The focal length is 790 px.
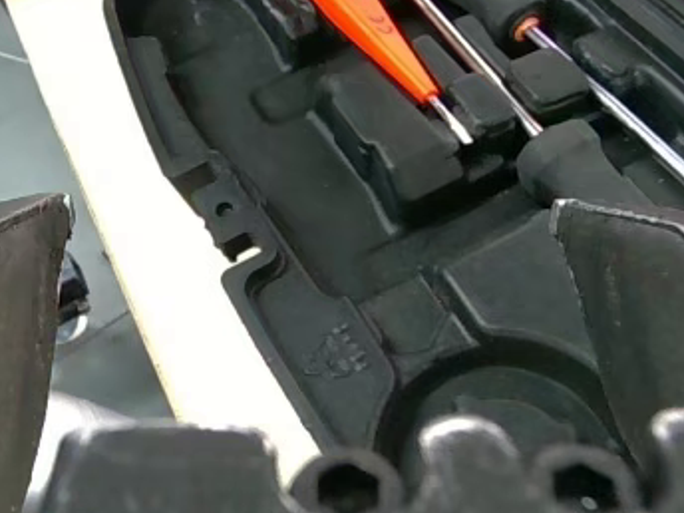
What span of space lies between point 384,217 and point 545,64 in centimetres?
6.5

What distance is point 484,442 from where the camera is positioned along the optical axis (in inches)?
2.22

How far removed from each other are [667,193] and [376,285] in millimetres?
80

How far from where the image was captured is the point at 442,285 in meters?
0.20

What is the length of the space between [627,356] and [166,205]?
0.17 metres

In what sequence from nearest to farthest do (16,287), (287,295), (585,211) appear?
(16,287)
(585,211)
(287,295)

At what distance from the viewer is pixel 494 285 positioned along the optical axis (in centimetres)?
19.9

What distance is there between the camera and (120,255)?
0.753 ft

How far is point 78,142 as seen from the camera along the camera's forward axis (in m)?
0.26

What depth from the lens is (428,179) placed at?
22.0cm

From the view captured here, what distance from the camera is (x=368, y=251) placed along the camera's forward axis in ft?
0.74

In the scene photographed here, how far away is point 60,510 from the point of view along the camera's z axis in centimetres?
5.0

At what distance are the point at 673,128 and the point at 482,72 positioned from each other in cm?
5.4

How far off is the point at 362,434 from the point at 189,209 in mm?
90

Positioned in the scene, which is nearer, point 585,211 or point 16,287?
point 16,287

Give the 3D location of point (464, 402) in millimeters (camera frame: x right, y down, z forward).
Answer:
(28, 33, 188)

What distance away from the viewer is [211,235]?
207mm

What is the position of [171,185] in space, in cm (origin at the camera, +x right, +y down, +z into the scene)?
(-4.8, -2.0, 21.8)

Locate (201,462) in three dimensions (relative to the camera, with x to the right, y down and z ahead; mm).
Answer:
(-9, 14, 53)

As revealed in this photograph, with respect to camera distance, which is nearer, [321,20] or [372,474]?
[372,474]

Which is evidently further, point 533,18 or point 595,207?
point 533,18

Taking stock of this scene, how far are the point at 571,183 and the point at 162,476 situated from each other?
6.98 inches

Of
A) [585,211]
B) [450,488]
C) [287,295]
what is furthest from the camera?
[287,295]
